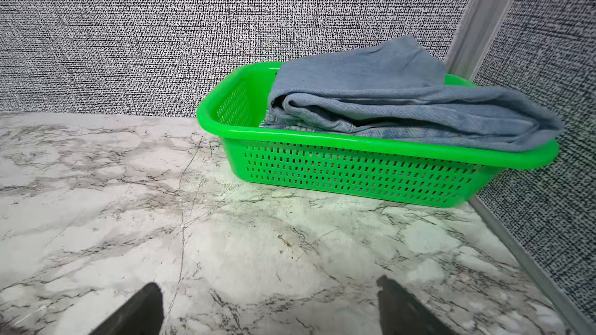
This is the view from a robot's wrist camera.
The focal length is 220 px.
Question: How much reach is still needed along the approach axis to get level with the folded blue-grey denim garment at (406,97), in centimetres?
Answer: 15 centimetres along the approach axis.

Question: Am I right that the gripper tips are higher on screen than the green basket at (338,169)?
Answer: No.

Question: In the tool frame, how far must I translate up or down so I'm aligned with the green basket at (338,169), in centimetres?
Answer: The gripper's vertical error to the green basket at (338,169), expressed in its own frame, is 3 centimetres down.

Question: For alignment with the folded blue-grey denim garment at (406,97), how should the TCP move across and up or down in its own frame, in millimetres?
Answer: To center the folded blue-grey denim garment at (406,97) on the tool axis, the gripper moves 124 millimetres right and 52 millimetres up.

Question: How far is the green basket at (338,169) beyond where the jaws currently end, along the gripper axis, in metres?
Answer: About 0.17 metres.

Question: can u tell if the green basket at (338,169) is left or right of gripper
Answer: Going by the photo, right.

